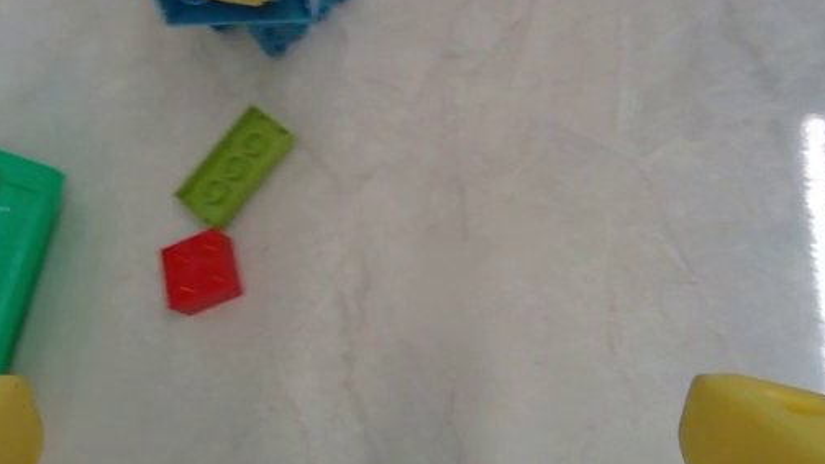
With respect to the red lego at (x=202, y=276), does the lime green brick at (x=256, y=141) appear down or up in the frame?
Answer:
Up.
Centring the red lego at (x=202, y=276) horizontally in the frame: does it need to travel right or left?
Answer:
Right.
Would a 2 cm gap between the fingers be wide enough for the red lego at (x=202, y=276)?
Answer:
No.
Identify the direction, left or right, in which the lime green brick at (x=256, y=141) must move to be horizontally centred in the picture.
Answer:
Right.
